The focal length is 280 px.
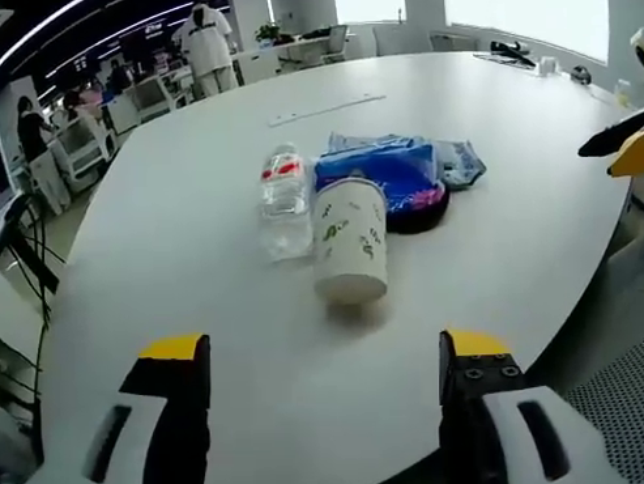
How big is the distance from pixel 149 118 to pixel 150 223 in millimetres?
2500

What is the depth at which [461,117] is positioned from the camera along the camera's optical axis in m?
0.461

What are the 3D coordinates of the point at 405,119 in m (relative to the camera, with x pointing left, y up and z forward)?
(-0.160, 0.229, 0.470)

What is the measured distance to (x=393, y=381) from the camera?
0.559 feet

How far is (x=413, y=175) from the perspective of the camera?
271 mm

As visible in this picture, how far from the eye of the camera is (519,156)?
1.110ft

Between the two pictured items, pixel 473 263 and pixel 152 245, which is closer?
pixel 473 263

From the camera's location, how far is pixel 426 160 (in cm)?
26.6

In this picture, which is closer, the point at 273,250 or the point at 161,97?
the point at 273,250

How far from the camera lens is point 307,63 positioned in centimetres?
308.1

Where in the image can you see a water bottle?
(285, 202)

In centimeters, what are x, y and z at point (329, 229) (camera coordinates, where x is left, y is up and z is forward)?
(-0.6, 0.9, 20.4)

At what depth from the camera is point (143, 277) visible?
27.2cm

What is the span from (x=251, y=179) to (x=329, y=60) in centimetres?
322.7

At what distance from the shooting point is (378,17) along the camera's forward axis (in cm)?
289.9

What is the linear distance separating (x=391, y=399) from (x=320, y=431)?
0.051m

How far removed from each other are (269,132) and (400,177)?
33.3 cm

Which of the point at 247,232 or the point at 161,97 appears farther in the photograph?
the point at 161,97

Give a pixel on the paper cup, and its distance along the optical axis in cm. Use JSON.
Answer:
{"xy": [350, 238], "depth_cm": 19.2}
